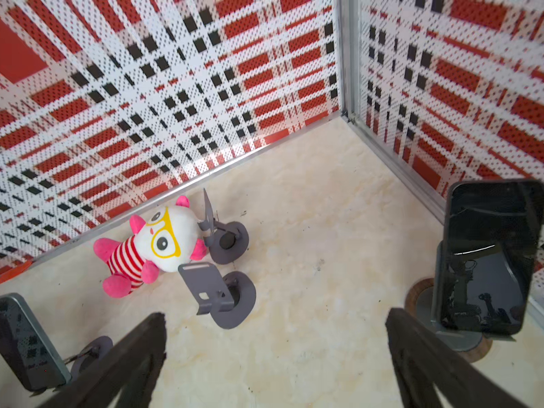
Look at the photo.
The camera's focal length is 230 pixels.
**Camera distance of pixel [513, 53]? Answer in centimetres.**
That's 23.1 cm.

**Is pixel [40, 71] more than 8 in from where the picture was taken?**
Yes

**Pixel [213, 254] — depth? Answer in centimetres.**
Maybe 45.0 cm.

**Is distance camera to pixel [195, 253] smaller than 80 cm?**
Yes

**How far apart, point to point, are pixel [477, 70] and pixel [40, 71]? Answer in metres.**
Somewhere around 0.655 m.

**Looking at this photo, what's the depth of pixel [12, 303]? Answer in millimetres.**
That's 303 mm.

